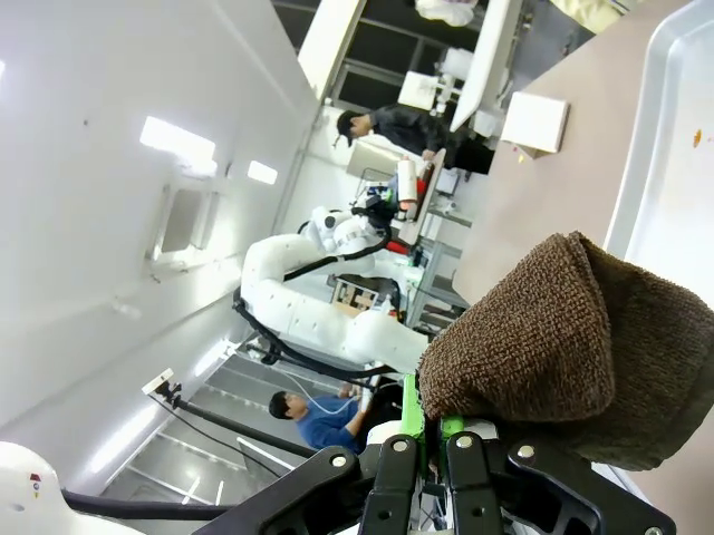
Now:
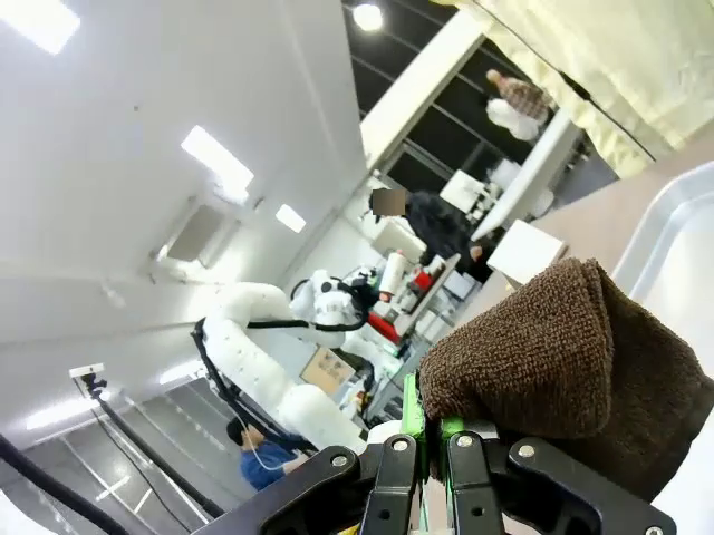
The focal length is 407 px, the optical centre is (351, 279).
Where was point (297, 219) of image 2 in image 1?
[268, 171]
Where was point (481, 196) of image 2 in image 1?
[438, 90]
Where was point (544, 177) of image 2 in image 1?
[503, 55]
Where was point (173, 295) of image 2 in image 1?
[180, 287]
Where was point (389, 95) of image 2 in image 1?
[315, 24]
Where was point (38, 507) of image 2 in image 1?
out of view
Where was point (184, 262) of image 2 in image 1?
[179, 251]
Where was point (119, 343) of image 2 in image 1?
[148, 352]
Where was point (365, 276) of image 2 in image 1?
[375, 194]
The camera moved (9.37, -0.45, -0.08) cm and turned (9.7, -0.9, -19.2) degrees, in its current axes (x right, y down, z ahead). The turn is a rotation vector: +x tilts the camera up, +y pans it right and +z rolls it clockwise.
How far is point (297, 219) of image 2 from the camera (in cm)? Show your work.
Match in image 1: (268, 171)
Lens distortion: small
With the camera's turn undone = (268, 171) rotated by (-9.7, 0.9, 19.2) degrees = (305, 222)
Shift in x = 305 − 297 = 8 px, too small to triangulate
Depth ≈ 500.1 cm
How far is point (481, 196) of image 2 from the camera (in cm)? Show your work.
Match in image 1: (438, 90)
Lens distortion: too large to triangulate
Depth ≈ 492.2 cm
